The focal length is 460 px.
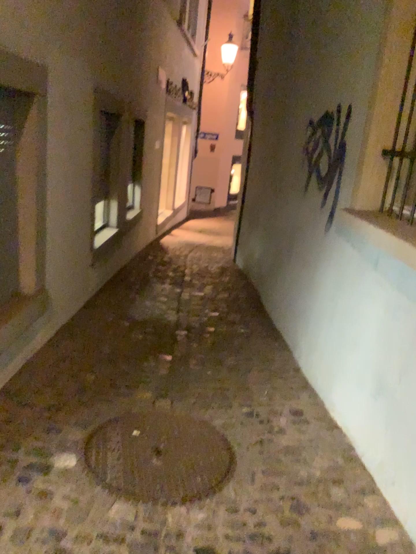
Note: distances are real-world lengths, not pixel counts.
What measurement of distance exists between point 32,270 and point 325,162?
202 cm

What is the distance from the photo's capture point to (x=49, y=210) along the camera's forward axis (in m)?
2.90

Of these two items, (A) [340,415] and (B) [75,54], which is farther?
(B) [75,54]

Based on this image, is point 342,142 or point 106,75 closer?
point 342,142

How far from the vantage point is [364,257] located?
2.36 metres

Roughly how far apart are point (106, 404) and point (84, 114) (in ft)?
6.98

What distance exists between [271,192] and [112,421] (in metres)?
3.07

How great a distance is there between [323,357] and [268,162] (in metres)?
2.69

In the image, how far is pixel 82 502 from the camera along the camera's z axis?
5.82 feet

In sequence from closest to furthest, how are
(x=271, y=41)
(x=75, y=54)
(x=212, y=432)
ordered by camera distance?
1. (x=212, y=432)
2. (x=75, y=54)
3. (x=271, y=41)

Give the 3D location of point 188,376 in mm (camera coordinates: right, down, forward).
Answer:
(-120, 681, 2973)

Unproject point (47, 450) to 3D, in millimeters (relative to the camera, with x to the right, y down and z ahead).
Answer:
(-711, 800, 2057)

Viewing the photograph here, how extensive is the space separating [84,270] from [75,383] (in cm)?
148

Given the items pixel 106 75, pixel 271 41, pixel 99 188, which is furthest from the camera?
pixel 271 41

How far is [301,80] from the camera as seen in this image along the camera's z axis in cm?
394

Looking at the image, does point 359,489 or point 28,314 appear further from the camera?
point 28,314

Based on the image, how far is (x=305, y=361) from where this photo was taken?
310cm

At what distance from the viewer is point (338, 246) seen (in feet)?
8.95

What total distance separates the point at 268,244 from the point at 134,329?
1724 mm

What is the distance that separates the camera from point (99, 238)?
452 centimetres

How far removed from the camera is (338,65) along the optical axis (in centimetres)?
296

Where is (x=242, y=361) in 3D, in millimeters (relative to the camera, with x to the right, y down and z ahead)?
(251, 642, 3270)

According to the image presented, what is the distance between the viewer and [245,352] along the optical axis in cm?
343
